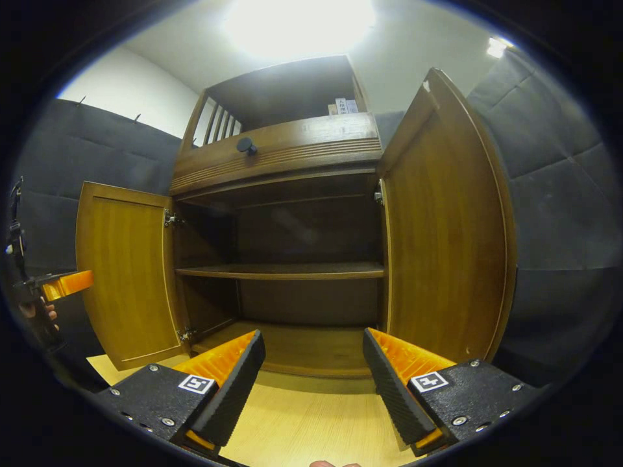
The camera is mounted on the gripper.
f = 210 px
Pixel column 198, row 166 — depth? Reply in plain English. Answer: Relative to the camera, pixel column 198, row 166 sits at a depth of 17.4in.
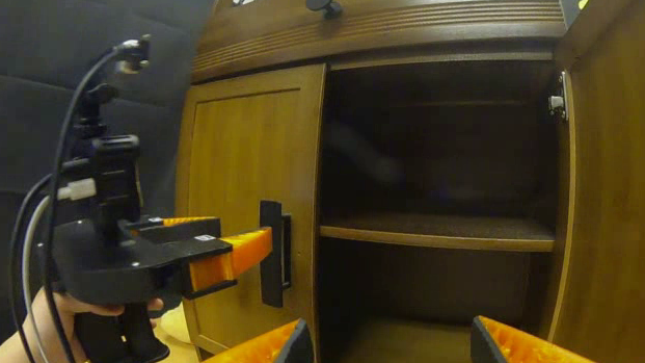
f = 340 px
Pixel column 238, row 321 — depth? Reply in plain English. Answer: Relative to the camera, pixel column 238, row 321 sits at a depth of 19.5in.
